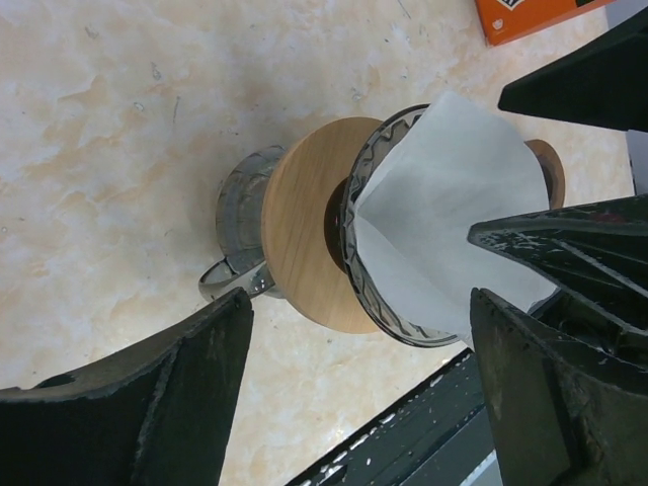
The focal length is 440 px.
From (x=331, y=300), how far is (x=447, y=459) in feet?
0.943

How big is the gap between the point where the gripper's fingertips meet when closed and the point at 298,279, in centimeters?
7.9

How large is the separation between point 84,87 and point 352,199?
0.196m

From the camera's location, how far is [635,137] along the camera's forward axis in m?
0.634

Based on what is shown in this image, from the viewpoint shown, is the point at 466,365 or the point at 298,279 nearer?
the point at 298,279

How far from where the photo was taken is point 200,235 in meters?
0.304

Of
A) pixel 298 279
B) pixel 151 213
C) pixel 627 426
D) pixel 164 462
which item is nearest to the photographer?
pixel 627 426

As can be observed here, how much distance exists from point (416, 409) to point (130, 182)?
1.015ft

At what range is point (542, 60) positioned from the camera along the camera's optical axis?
49.2 centimetres

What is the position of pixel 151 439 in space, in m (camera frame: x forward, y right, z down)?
(0.080, -0.031, 0.035)

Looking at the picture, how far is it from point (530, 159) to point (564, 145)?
39.1cm

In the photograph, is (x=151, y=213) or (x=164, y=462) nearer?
(x=164, y=462)

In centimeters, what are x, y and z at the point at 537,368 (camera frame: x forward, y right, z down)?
(9.0, 4.6, 2.7)

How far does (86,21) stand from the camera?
0.268m

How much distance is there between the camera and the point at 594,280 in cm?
16.8

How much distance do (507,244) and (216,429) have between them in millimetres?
129

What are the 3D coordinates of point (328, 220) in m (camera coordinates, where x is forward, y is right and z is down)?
(0.230, 0.003, -0.012)

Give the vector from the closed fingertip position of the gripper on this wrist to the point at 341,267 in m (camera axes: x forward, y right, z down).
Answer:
(0.087, -0.003, -0.006)

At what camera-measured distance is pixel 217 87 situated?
1.007ft

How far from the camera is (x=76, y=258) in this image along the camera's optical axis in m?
0.269

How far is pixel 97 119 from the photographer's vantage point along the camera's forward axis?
0.272 m

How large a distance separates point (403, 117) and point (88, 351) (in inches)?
9.04

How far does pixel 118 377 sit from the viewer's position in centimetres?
7.9

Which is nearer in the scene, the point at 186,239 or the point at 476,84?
the point at 186,239

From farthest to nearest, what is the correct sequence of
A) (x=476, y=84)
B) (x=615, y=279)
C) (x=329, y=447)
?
1. (x=476, y=84)
2. (x=329, y=447)
3. (x=615, y=279)

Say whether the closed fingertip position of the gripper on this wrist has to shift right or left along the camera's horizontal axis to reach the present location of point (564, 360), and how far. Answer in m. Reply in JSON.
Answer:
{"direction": "right", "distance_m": 0.034}

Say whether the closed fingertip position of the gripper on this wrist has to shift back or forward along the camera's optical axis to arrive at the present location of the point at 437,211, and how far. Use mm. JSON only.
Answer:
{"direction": "forward", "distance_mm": 34}
